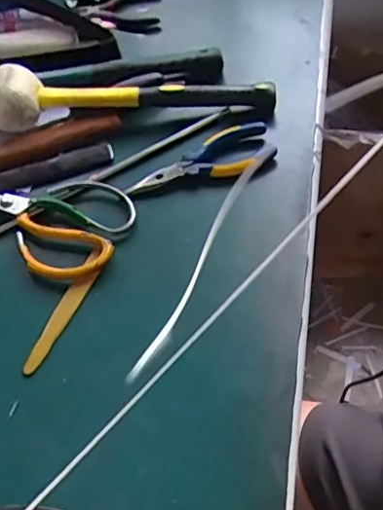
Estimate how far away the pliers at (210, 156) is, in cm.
52.8
